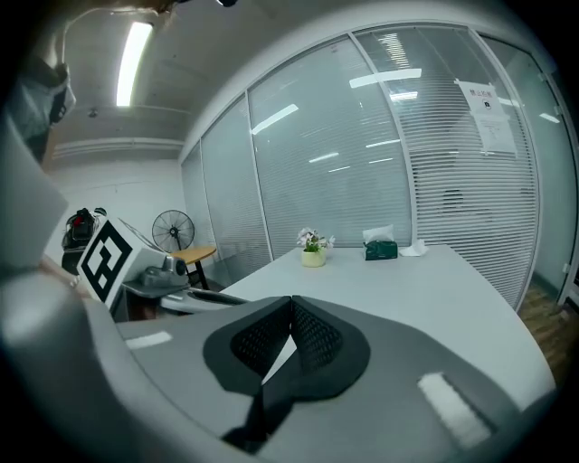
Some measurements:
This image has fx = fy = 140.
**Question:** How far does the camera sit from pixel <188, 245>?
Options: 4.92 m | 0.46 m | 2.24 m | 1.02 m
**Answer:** 2.24 m

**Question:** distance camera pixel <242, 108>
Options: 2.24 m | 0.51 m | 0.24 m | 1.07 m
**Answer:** 1.07 m

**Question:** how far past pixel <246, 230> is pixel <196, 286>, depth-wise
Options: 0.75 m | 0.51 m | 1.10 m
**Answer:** 0.75 m

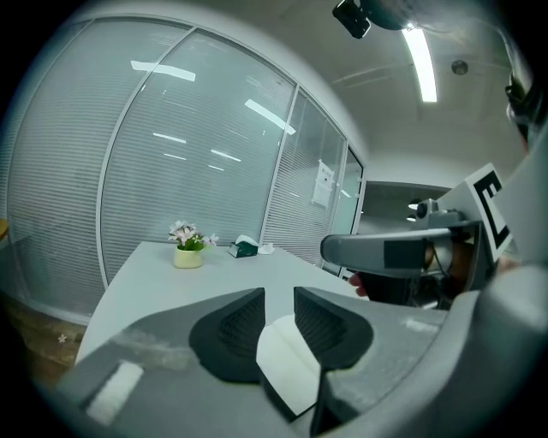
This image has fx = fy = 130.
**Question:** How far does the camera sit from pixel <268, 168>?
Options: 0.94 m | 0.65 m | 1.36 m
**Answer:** 0.94 m

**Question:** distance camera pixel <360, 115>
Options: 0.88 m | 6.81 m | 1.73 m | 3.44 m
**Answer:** 1.73 m

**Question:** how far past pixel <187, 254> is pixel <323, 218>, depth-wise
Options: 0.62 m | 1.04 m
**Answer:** 1.04 m

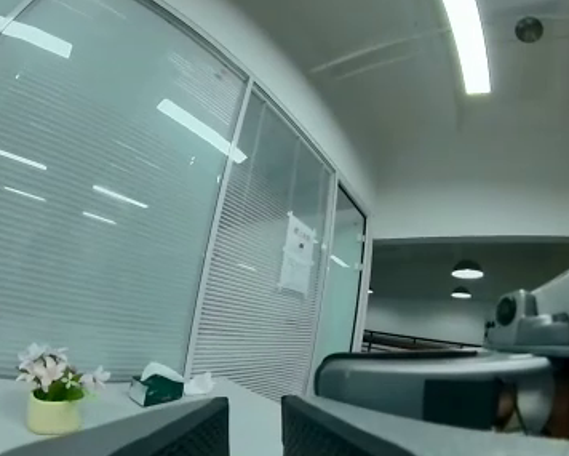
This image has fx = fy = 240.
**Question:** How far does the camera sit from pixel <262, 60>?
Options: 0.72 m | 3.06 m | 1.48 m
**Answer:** 1.48 m

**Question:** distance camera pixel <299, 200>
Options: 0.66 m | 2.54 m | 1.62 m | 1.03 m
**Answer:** 1.62 m

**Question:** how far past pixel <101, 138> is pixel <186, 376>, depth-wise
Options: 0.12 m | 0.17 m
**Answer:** 0.12 m

